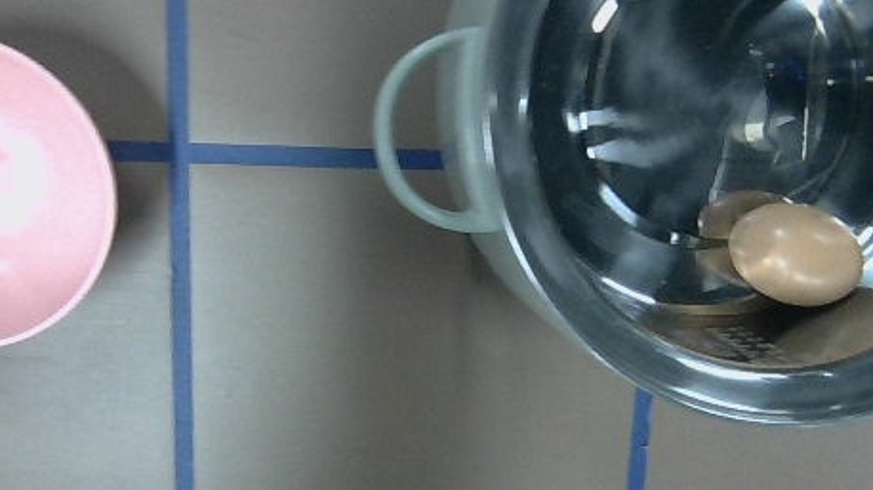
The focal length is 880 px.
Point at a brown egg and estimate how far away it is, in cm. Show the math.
Pixel: (797, 254)
Edges: (735, 224), (856, 284)
Size in pixels = √((856 − 735)² + (284 − 224)²) = 135 px
True size ≈ 5.6 cm
Depth = focal length × true size ÷ size in pixels = 880 × 5.6 ÷ 135 = 36.5 cm
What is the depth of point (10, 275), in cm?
42.2
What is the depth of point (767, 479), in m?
0.477
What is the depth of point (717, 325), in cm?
38.4
